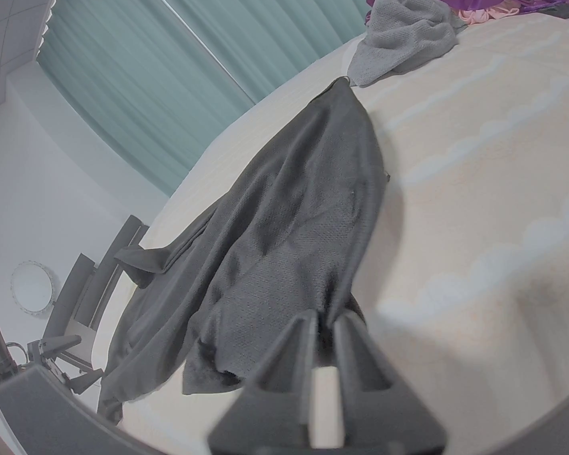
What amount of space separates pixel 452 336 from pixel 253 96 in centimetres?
171.7

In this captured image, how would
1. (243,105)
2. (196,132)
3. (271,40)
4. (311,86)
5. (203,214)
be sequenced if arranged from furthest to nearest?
(196,132) > (243,105) > (271,40) > (311,86) > (203,214)

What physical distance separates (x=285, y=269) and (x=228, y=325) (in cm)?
5.1

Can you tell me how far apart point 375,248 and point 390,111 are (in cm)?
15.2

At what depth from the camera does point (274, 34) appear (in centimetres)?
103.1

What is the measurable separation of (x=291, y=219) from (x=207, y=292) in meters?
0.090

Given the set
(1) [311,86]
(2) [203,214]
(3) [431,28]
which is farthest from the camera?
(1) [311,86]

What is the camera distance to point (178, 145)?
1830 millimetres

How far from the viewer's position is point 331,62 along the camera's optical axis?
565 millimetres

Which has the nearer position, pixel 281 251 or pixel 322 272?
pixel 322 272

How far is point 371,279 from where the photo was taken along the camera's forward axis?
10.2cm

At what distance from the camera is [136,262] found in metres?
0.336

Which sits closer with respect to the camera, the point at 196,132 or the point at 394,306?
the point at 394,306

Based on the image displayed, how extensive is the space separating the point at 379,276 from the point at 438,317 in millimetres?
36

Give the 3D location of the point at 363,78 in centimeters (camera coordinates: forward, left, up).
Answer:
(23.9, -10.8, 21.6)

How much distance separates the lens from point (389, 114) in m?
0.167

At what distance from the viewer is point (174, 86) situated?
4.527ft

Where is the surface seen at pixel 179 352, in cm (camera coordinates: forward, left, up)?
(16.7, 9.7, -11.3)

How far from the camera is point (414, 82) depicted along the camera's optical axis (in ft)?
0.556

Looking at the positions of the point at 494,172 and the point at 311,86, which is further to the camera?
the point at 311,86

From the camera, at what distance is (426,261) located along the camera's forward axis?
8.5 centimetres

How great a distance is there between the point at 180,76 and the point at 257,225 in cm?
183.5

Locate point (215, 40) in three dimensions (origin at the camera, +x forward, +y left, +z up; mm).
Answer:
(1093, 541, 1266)
